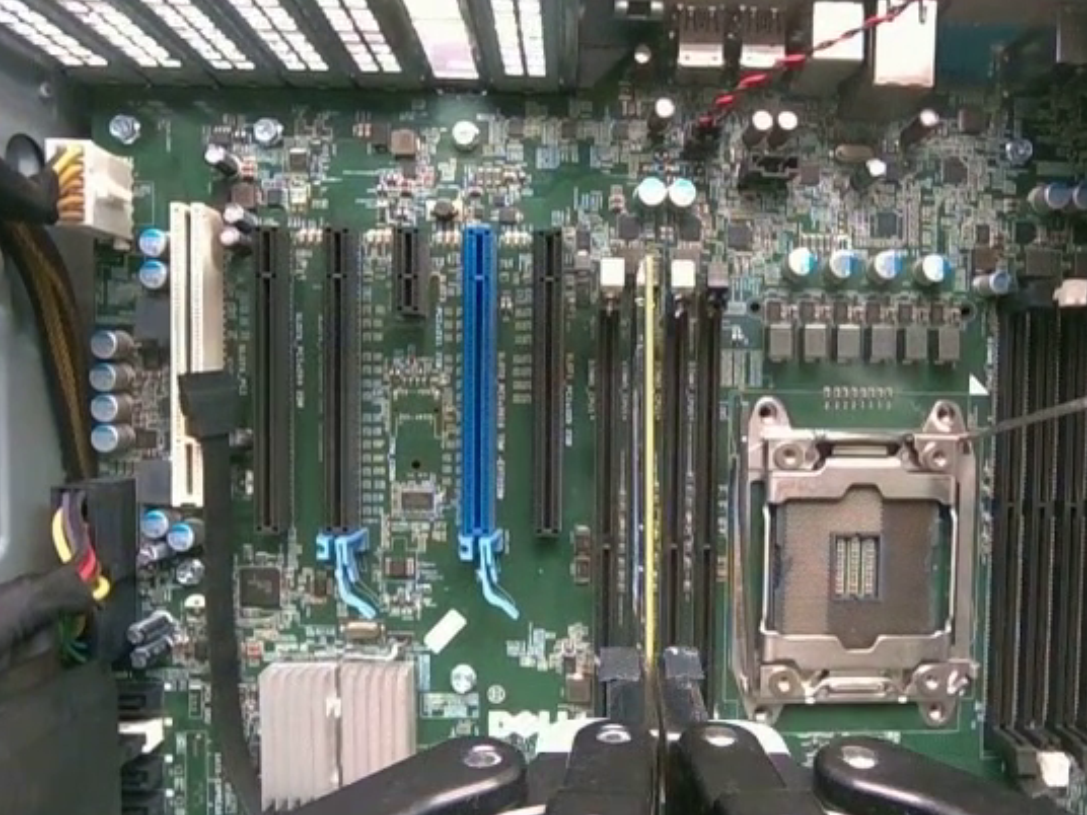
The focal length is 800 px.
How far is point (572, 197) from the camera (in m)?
0.244
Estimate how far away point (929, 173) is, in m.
0.249
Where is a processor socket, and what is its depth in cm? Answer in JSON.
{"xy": [852, 554], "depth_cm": 24.9}
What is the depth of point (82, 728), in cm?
20.4
